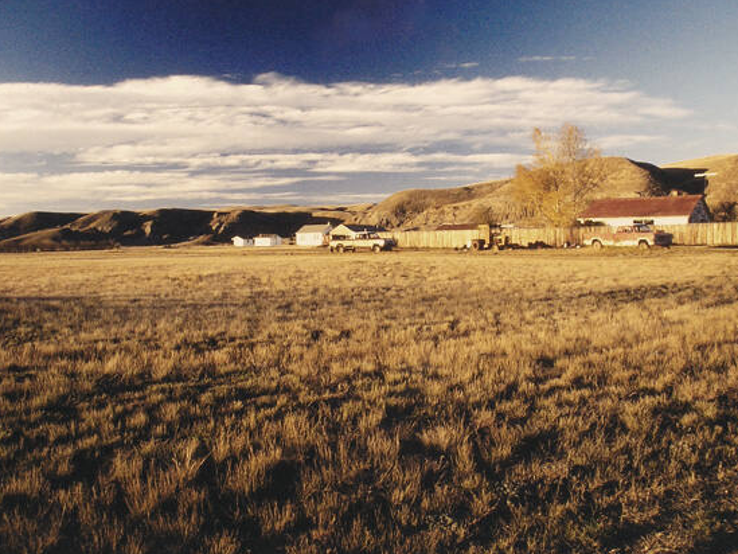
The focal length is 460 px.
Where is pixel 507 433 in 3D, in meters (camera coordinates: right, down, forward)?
(1.39, 1.57, 4.52)

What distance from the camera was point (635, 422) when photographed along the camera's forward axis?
4.77 metres

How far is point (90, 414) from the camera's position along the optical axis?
17.2ft

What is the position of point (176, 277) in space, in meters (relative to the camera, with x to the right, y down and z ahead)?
(-11.03, 0.05, 26.43)

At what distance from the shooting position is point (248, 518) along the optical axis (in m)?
3.36

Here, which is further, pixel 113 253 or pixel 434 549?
pixel 113 253

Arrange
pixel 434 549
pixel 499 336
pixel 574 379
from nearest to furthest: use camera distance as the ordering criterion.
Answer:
pixel 434 549 → pixel 574 379 → pixel 499 336

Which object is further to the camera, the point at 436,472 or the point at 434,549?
the point at 436,472

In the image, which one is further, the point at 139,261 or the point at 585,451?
the point at 139,261

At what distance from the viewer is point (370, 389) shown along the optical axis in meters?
6.25

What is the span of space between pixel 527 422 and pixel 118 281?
24.9 m

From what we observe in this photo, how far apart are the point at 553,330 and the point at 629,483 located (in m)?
6.50

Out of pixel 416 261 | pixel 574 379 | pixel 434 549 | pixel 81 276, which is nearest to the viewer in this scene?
pixel 434 549

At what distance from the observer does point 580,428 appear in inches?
186

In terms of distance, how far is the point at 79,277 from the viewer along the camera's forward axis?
90.9 ft

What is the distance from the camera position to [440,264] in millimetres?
36567

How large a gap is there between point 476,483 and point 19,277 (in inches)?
1314

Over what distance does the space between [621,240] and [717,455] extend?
4655 cm

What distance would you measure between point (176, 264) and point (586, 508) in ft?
140

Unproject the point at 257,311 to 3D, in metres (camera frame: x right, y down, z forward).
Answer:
(-3.35, 1.04, 13.77)

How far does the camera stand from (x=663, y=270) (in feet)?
81.6

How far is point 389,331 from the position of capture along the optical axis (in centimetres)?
1023

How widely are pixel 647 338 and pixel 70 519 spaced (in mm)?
9472
